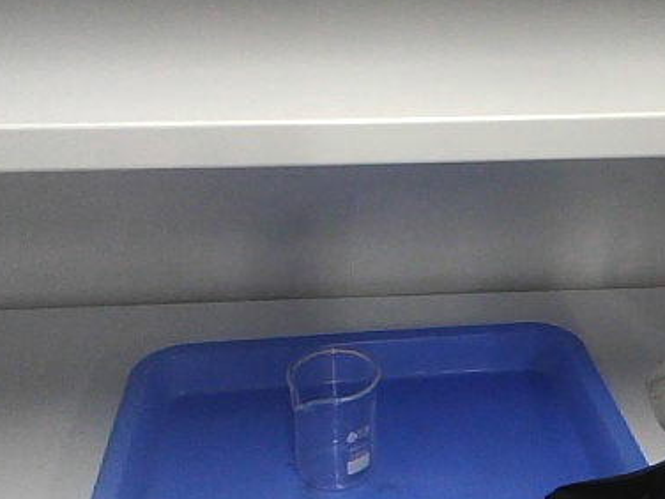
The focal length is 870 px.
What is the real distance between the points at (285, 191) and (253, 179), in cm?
2.9
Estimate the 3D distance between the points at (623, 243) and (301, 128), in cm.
49.8
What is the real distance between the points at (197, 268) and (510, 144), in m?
0.481
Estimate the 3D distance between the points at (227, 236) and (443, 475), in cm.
31.1
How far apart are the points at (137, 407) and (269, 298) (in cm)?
21.2
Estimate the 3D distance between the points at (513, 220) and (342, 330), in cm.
18.0
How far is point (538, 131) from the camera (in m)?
0.352
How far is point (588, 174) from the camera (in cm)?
75.8
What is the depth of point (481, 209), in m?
0.771
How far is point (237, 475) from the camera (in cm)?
56.7
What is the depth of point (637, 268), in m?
0.800
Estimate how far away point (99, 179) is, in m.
0.734
